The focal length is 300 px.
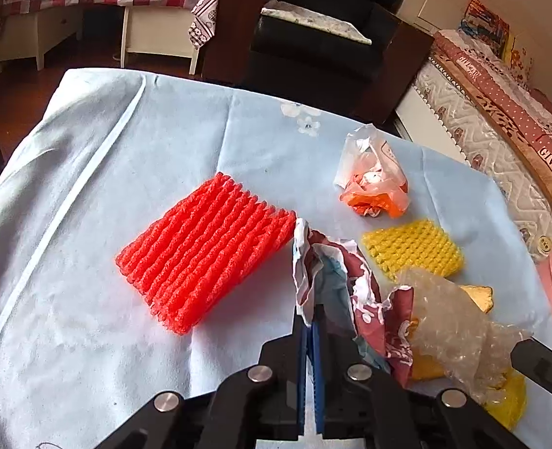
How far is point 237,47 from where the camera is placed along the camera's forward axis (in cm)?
108.0

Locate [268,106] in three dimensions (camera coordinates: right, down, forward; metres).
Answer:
(-0.009, -0.110, 0.268)

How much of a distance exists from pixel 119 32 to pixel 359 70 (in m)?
1.358

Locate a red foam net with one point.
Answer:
(204, 255)

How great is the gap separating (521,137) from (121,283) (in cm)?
100.1

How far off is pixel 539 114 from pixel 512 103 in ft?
0.577

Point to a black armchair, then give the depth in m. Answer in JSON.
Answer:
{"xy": [327, 10], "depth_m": 1.267}

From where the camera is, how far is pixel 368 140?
0.215 meters

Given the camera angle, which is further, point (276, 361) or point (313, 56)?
point (313, 56)

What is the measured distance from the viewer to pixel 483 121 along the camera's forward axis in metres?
0.785

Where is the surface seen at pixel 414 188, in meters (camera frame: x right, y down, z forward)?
(0.131, -0.036, 0.265)

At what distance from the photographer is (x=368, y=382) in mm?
70

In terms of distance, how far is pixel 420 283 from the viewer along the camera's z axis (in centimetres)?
14.7

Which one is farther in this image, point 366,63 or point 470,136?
point 366,63

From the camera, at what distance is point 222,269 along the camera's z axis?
141 mm

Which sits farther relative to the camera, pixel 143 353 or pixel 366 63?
pixel 366 63

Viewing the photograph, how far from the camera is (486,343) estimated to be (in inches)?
5.09

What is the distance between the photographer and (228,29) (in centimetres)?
101.9

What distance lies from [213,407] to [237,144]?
0.203 meters
